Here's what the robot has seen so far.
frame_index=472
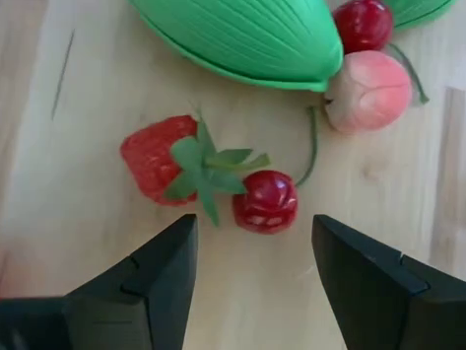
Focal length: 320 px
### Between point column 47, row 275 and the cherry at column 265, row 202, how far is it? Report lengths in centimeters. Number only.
8.6

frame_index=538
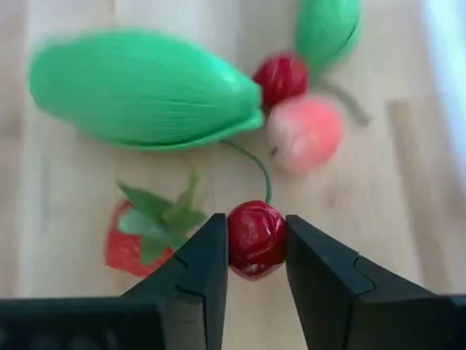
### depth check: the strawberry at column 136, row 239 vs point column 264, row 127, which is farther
point column 264, row 127

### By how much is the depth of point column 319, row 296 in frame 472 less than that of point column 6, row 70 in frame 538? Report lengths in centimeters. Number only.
2.6

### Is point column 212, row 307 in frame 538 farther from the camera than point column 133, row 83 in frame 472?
no

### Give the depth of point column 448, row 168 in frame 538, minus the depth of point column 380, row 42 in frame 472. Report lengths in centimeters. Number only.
2.4

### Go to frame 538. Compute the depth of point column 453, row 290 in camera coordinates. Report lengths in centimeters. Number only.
13.8

